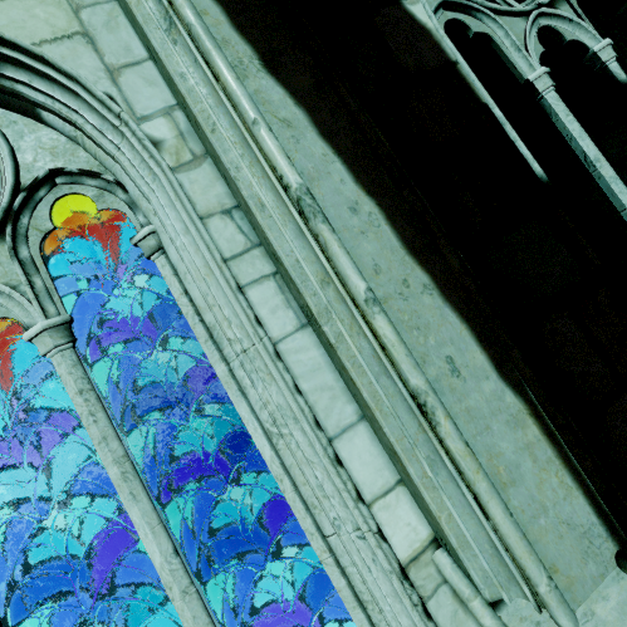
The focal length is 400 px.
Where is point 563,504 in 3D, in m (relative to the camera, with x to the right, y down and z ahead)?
(1.16, 0.88, 1.82)

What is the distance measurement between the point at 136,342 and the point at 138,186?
630 cm

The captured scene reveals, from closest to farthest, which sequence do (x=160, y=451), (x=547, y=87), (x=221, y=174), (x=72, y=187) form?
1. (x=221, y=174)
2. (x=72, y=187)
3. (x=547, y=87)
4. (x=160, y=451)

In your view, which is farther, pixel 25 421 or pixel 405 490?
pixel 25 421

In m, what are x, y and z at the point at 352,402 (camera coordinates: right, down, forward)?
(0.22, 0.49, 2.25)

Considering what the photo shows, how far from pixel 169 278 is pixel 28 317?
2.61 ft

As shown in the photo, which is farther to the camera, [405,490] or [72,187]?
[72,187]

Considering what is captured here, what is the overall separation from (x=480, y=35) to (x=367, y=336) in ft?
9.60

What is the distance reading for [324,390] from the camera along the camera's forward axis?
2.25m

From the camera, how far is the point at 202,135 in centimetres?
228

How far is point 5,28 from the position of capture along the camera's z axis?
244cm

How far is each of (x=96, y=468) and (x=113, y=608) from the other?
1834mm

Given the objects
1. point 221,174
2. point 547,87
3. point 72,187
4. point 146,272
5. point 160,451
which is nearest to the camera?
point 221,174

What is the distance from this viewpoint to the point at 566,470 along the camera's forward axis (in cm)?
186

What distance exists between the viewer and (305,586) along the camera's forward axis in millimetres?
9620

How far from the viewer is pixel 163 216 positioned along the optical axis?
8.34 feet

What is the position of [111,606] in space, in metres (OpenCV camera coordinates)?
(-2.07, 3.02, 4.59)

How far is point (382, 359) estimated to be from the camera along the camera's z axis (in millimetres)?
1927

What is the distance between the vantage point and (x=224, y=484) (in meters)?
9.84

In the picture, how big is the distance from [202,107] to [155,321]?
6736 mm

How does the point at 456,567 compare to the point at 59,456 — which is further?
the point at 59,456

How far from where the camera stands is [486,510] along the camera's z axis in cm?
178

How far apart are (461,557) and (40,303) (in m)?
2.66
